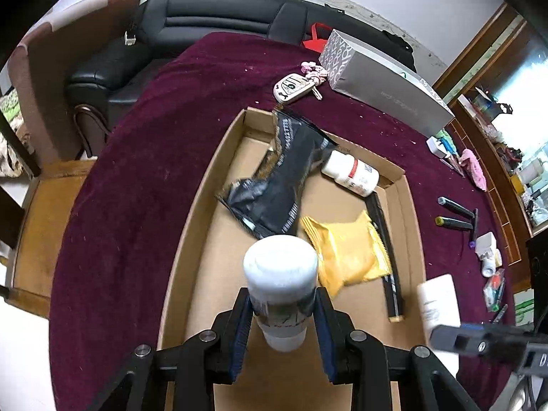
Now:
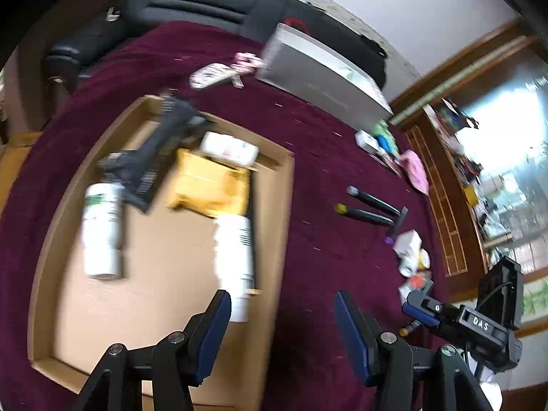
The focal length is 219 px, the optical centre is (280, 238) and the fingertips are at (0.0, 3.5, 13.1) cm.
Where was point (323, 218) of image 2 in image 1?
[428, 232]
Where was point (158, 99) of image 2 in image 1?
[264, 114]
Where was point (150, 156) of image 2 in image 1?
[289, 184]
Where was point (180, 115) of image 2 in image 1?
[307, 137]
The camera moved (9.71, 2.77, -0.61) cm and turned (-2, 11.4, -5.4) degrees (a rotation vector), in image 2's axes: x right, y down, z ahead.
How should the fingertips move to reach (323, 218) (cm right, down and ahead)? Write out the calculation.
Same point in image 1: (428, 232)
Lens distortion: too large to triangulate
Depth by eye ≈ 30.9 cm
Right of the camera = (x - centre x) · depth / focal length = (323 - 280) · 30.9 / 219 = 6.1 cm
Down from the camera = (y - centre y) · depth / focal length = (218 - 238) · 30.9 / 219 = -2.8 cm
From the fingertips = (right, down, depth) - fingertips = (6.1, -2.8, 30.9) - (0.0, 3.5, 13.1) = (6.1, -6.3, 17.8) cm
Between the fingers? no
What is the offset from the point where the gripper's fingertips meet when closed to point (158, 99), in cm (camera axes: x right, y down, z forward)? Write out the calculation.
Same point in image 1: (264, 114)
Lens distortion: too large to triangulate
Depth by eye ≈ 18.5 cm
Right of the camera ≈ -14.1 cm
Down from the camera ≈ -16.0 cm
From the fingertips = (right, down, depth) - fingertips = (-14.1, -16.0, 18.5) - (0.0, 3.5, 13.1) = (-14.1, -19.5, 5.4) cm
Between the fingers? no
